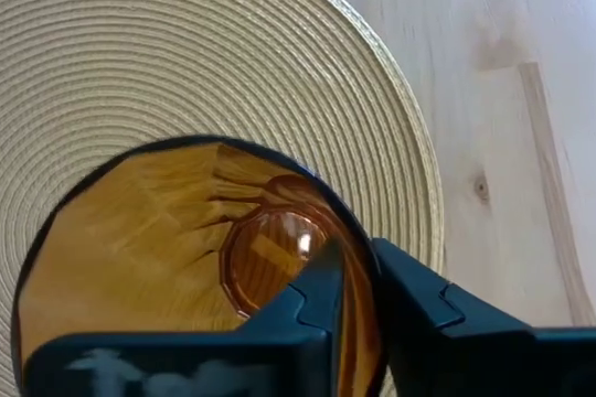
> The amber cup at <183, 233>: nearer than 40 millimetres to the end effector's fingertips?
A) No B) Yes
A
